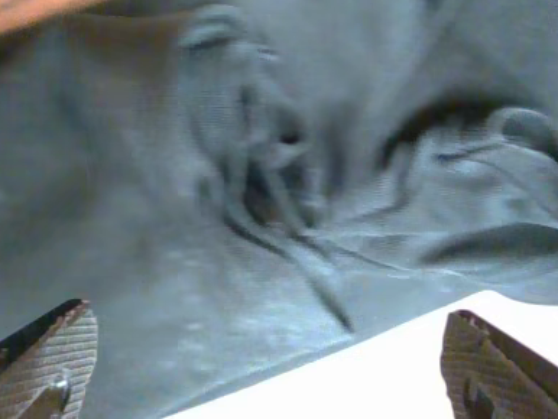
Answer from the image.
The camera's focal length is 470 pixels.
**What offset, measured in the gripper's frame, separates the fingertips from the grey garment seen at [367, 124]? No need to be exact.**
About 37 millimeters to the right, 5 millimeters up and 97 millimeters forward.

